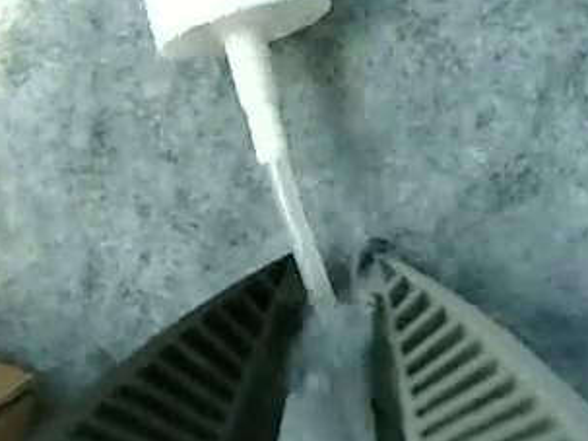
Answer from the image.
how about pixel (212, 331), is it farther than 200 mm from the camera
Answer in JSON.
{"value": false}
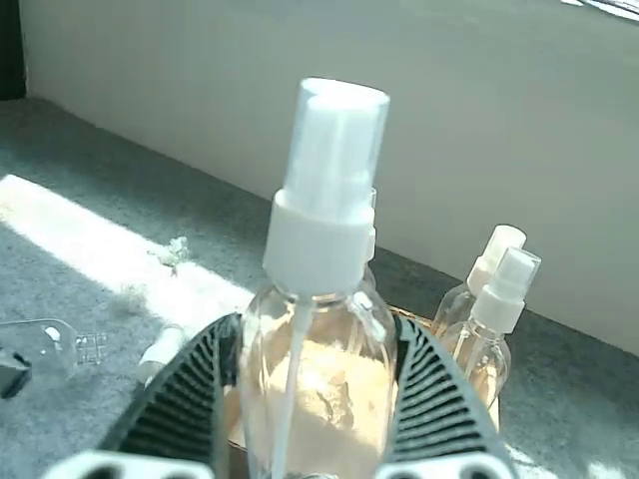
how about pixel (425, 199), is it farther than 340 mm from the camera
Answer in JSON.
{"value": true}
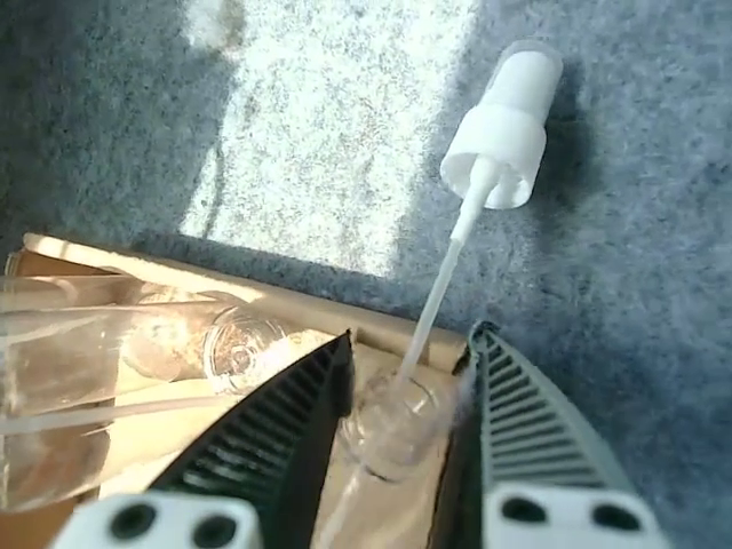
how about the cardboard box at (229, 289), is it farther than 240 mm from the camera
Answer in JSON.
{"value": false}
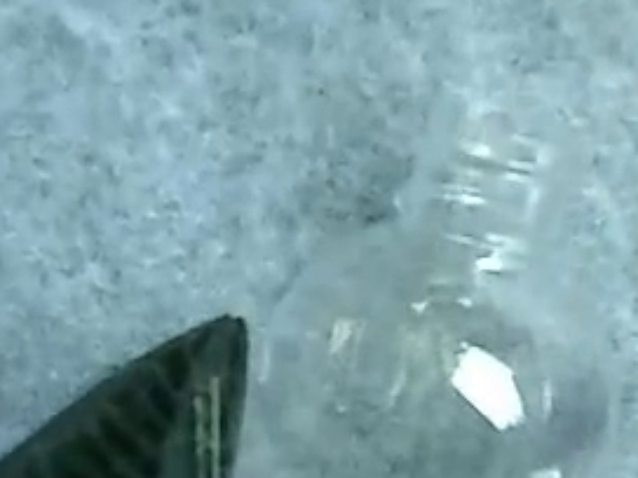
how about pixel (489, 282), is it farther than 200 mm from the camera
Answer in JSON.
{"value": false}
